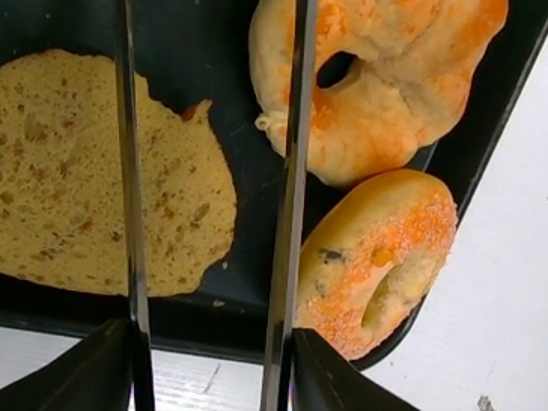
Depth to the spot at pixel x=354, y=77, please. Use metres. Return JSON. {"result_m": 0.258}
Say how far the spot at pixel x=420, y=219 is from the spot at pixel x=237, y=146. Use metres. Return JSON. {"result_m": 0.082}
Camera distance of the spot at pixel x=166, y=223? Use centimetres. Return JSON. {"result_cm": 22.0}
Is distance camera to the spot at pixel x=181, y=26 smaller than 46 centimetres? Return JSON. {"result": true}
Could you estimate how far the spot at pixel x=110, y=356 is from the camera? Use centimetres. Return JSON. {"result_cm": 12.2}
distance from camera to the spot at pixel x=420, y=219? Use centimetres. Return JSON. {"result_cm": 24.9}
